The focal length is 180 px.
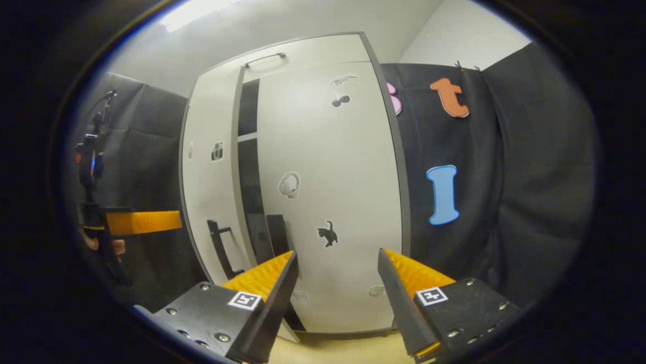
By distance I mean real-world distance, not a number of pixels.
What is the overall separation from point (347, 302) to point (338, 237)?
0.697 feet

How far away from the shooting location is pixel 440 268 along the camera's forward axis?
64.1 cm

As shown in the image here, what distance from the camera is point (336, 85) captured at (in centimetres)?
30.3

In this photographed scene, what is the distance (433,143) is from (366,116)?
21.50 inches

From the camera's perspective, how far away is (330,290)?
329 mm

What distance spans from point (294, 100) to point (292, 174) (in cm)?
17.5

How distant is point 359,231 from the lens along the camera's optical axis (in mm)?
302

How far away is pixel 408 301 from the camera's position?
6.4 cm

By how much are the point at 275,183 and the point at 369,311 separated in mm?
420

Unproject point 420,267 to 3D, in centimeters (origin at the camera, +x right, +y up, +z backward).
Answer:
(6.9, -7.1, -9.9)

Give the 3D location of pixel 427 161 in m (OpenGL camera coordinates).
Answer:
(0.456, 0.101, -0.665)

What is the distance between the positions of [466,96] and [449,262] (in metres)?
0.96

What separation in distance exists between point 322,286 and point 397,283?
319 millimetres

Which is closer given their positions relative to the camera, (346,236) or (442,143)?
(346,236)

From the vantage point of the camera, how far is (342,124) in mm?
301

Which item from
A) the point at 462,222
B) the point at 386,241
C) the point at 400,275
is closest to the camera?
the point at 400,275

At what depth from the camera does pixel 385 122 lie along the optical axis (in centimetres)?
28.6

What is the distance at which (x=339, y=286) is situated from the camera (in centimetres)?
32.3

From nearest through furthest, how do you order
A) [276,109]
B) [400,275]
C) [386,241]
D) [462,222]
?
[400,275] → [386,241] → [276,109] → [462,222]

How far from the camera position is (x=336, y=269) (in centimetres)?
31.9

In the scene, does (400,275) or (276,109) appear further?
(276,109)

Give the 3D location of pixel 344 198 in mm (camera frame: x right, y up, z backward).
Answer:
(38, -33, -306)
